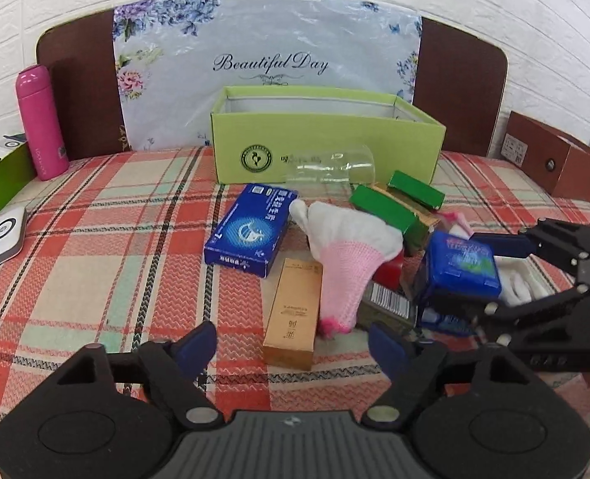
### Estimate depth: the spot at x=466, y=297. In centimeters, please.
roughly 17.3 cm

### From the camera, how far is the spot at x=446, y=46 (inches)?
roughly 16.0 in

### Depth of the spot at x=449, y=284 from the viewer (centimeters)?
roughly 17.9 cm

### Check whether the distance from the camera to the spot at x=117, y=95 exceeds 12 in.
yes

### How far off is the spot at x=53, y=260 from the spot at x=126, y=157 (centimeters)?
roughly 24.4 cm

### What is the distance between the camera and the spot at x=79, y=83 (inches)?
roughly 14.3 in

